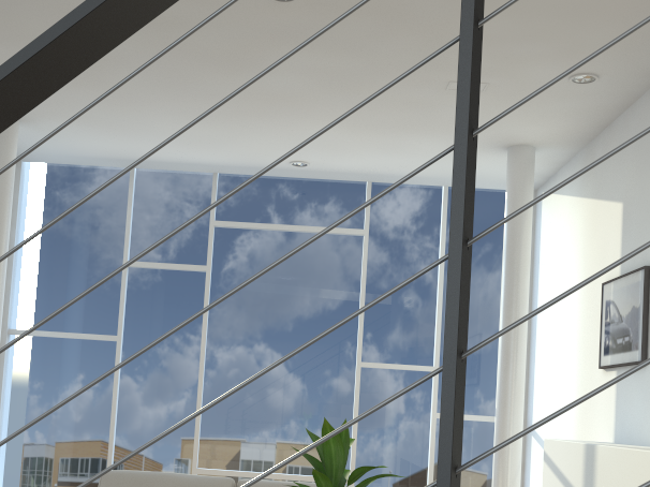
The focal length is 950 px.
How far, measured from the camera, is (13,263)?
610cm

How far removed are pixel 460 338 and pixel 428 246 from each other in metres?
5.74

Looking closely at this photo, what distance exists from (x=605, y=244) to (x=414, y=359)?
174 centimetres

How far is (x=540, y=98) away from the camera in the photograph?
4.53m

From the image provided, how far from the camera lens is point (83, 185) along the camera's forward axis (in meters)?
6.25

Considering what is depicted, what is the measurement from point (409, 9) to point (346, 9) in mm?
230

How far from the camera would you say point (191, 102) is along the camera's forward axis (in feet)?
15.9

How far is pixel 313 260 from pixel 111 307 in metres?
1.36

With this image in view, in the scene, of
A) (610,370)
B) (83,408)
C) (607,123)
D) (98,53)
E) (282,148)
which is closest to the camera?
(98,53)

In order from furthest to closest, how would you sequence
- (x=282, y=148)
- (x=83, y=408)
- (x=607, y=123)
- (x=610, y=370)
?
(x=83, y=408) > (x=282, y=148) > (x=607, y=123) > (x=610, y=370)

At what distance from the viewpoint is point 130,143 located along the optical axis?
565cm

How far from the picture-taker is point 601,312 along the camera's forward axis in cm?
466

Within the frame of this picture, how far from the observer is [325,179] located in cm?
631

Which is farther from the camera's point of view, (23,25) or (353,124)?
(353,124)

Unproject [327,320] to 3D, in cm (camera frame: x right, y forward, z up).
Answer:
(2, 615, -50)

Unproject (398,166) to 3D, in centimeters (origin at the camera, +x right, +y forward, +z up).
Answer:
(44, 587, 46)

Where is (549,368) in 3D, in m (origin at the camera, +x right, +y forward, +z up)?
(1.31, 5.57, -0.73)

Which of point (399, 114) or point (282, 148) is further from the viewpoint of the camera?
point (282, 148)

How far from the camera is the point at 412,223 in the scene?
6278 mm

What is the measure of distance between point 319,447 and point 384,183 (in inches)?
136

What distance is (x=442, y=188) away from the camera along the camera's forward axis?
6.32 m

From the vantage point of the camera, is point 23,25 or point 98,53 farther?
point 23,25
